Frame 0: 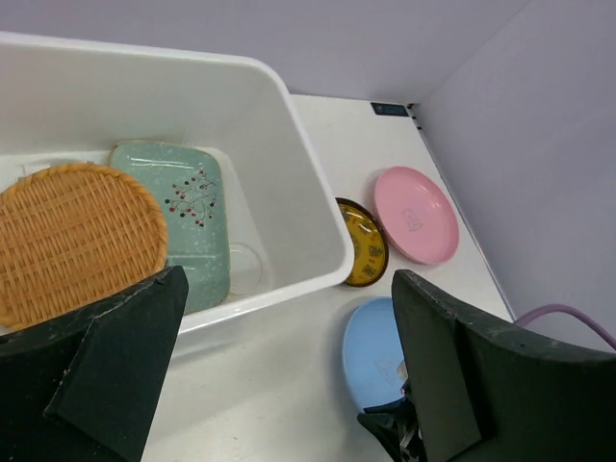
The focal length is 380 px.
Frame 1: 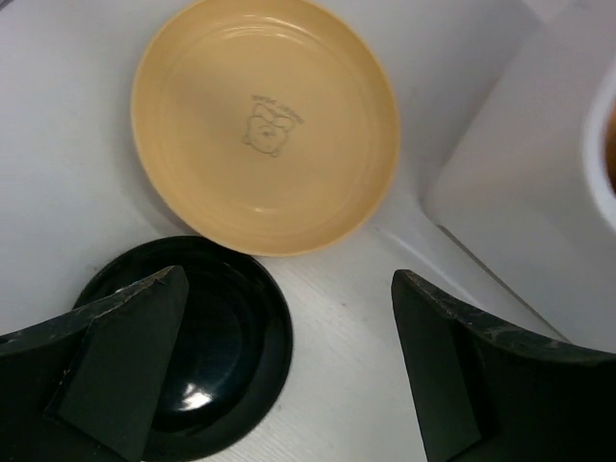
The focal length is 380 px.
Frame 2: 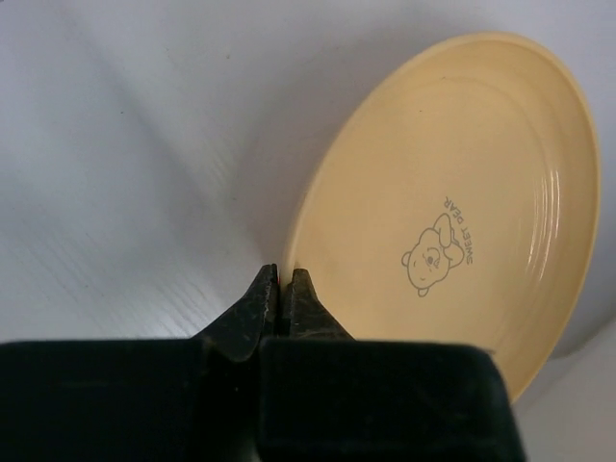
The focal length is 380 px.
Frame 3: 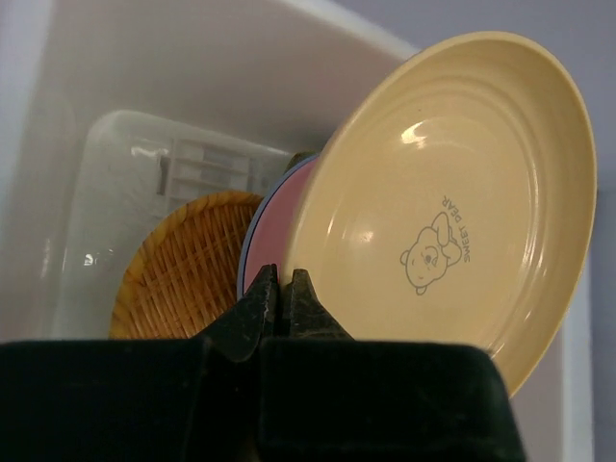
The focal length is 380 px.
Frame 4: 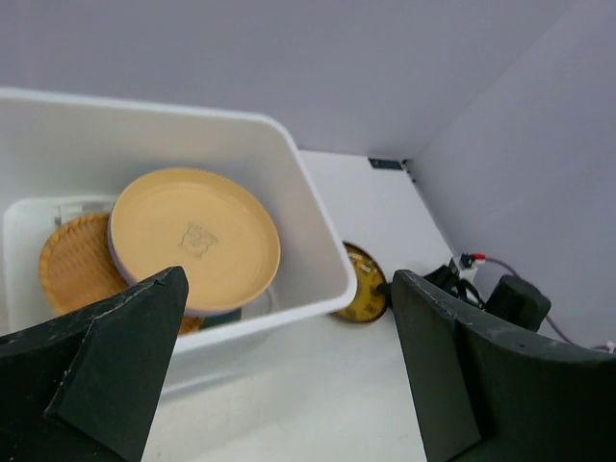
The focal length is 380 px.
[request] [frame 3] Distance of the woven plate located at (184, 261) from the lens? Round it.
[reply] 22 cm from the camera.
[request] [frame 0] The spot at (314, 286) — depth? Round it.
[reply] Its depth is about 35 cm.
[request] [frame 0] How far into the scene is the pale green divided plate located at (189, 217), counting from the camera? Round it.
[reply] The pale green divided plate located at (189, 217) sits about 46 cm away.
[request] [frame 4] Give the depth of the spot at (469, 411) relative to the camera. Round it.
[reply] Its depth is about 8 cm.
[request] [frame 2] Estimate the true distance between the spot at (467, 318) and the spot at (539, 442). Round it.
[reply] Close to 10 cm.
